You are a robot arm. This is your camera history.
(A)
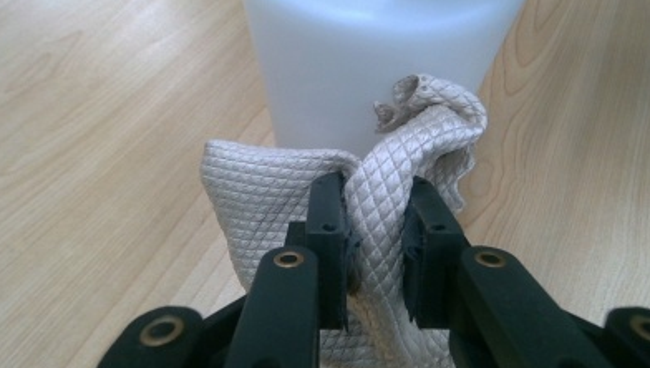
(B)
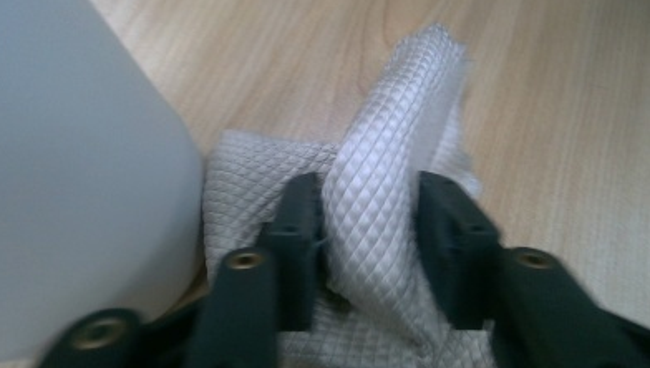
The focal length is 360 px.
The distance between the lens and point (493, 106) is 13.8cm.
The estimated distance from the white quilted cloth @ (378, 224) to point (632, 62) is 14.4cm.
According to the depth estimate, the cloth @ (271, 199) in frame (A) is 10.0cm from the camera.
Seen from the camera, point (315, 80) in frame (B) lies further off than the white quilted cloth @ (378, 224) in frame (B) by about 7.0cm.
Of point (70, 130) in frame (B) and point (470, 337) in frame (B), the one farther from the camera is point (470, 337) in frame (B).
